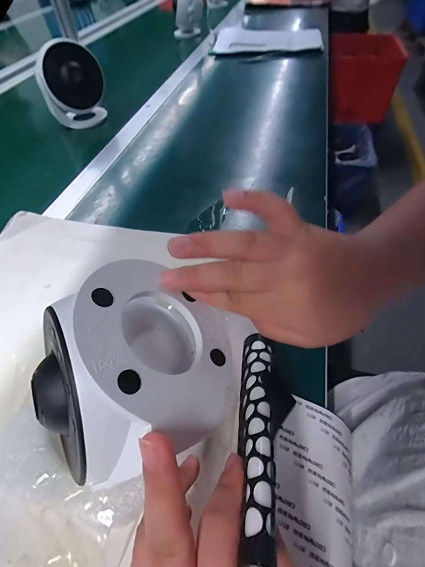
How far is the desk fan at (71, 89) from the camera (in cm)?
56.2
